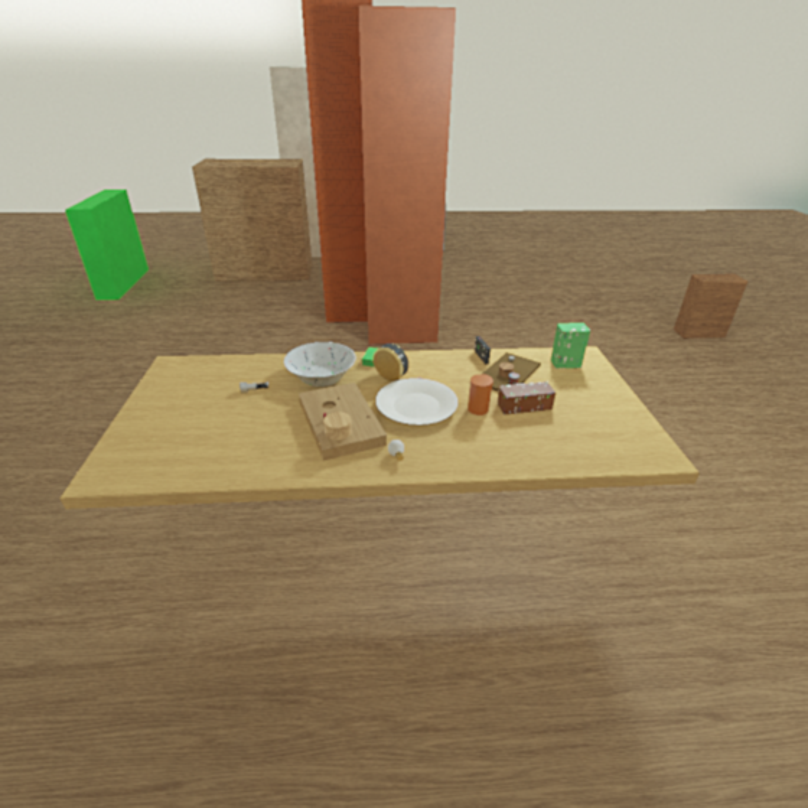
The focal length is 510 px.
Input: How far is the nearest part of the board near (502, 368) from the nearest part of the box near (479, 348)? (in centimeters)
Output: 1.1
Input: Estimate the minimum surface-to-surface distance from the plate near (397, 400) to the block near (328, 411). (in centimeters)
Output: 2.0
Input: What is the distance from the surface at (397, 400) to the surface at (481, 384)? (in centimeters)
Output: 19.2
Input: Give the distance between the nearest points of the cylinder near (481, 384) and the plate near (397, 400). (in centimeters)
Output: 2.2
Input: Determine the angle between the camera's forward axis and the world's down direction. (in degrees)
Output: 56
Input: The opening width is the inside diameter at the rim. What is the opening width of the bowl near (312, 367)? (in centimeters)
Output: 16.1
